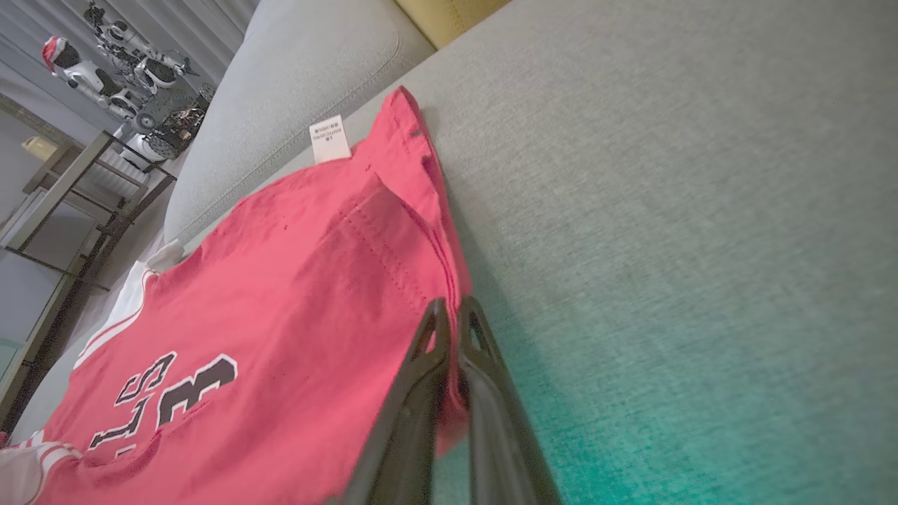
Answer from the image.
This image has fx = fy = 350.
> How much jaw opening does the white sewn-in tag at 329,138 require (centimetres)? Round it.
Somewhere near 3 cm.
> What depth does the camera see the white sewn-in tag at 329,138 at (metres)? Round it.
Depth: 0.25 m.
